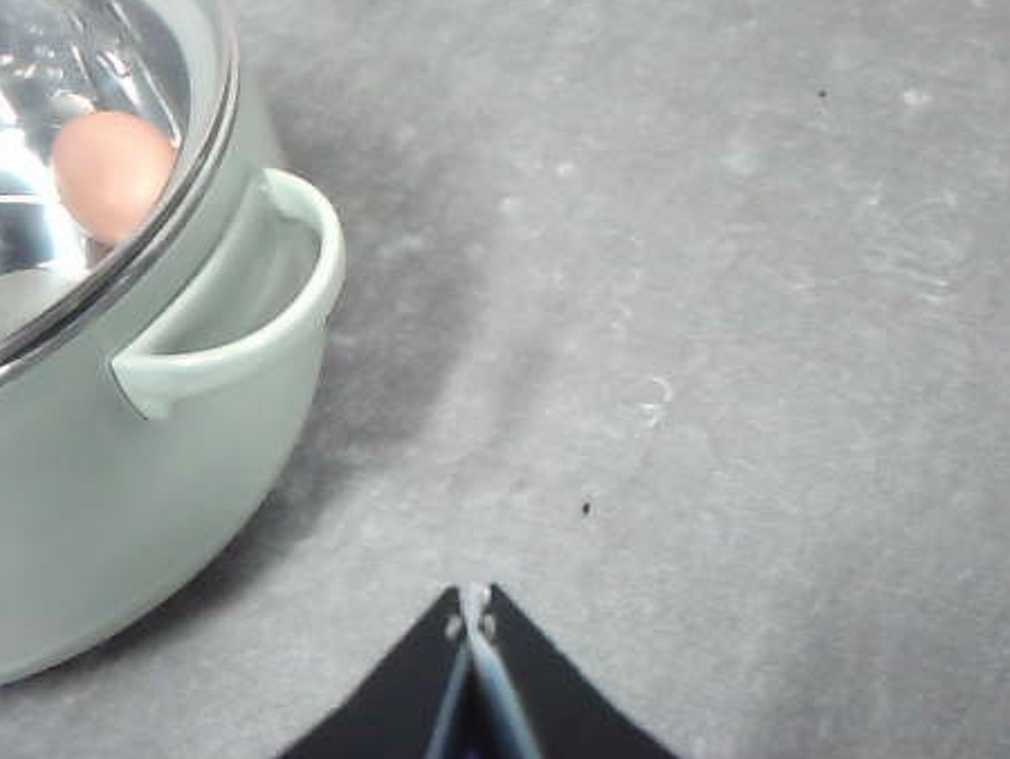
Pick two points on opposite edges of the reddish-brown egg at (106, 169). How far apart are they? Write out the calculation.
Real span ≈ 4.2 cm
Edge pixels: (75, 217), (141, 118)
Span in pixels = √((141 - 75)² + (217 - 118)²) = 119 px
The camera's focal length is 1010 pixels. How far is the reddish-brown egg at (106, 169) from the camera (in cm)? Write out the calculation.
Depth = focal length · real span / span in pixels = 1010 · 4.2 / 119 = 35.6 cm
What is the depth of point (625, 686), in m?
0.309
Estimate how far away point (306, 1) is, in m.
0.515
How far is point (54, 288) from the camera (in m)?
0.385
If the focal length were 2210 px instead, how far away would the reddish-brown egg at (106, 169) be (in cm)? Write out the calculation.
Depth = focal length · real span / span in pixels = 2210 · 4.2 / 119 = 78.0 cm
